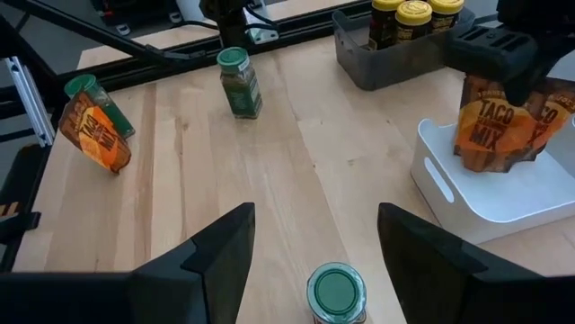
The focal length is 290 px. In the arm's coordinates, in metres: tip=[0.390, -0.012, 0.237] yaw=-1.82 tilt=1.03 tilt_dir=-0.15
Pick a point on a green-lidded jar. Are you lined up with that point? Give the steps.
Green-lidded jar: pixel (336, 286)
Going straight down, the gripper lands at: (334, 299)
Offset right in the image ≈ 0.002 m
Offset up in the image ≈ 0.009 m
Image right, in the arm's axes = (cos(yaw), sin(yaw)) = (cos(-1.82), sin(-1.82)) = (-0.247, -0.969)
Image up, in the arm's axes = (-sin(yaw), cos(yaw)) = (0.969, -0.247)
Move = offset right × image right + offset up × image up = 0.002 × (-0.247, -0.969) + 0.009 × (0.969, -0.247) = (0.008, -0.004) m
New position = tip + move = (0.390, -0.012) + (0.008, -0.004) = (0.398, -0.016) m
Length of the move = √(0.008² + (-0.004)²) = 0.009 m
Lined up (within 0.02 m)? 0.009 < 0.02, so yes
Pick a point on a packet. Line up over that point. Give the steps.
Packet: pixel (86, 126)
Going straight down, the gripper lands at: (334, 299)
Offset right in the image ≈ -0.320 m
Offset up in the image ≈ 0.232 m
Image right, in the arm's axes = (cos(yaw), sin(yaw)) = (cos(-1.82), sin(-1.82)) = (-0.247, -0.969)
Image up, in the arm's axes = (-sin(yaw), cos(yaw)) = (0.969, -0.247)
Move = offset right × image right + offset up × image up = -0.320 × (-0.247, -0.969) + 0.232 × (0.969, -0.247) = (0.304, 0.253) m
New position = tip + move = (0.390, -0.012) + (0.304, 0.253) = (0.694, 0.241) m
Length of the move = √(0.304² + 0.253²) = 0.396 m
Lined up before the move (within 0.02 m)? 0.396 ≥ 0.02, so no
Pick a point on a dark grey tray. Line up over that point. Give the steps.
Dark grey tray: pixel (380, 67)
Going straight down, the gripper lands at: (334, 299)
Offset right in the image ≈ 0.100 m
Offset up in the image ≈ 0.340 m
Image right, in the arm's axes = (cos(yaw), sin(yaw)) = (cos(-1.82), sin(-1.82)) = (-0.247, -0.969)
Image up, in the arm's axes = (-sin(yaw), cos(yaw)) = (0.969, -0.247)
Move = offset right × image right + offset up × image up = 0.100 × (-0.247, -0.969) + 0.340 × (0.969, -0.247) = (0.305, -0.181) m
New position = tip + move = (0.390, -0.012) + (0.305, -0.181) = (0.695, -0.193) m
Length of the move = √(0.305² + (-0.181)²) = 0.355 m
Lined up before the move (within 0.02 m)? 0.355 ≥ 0.02, so no
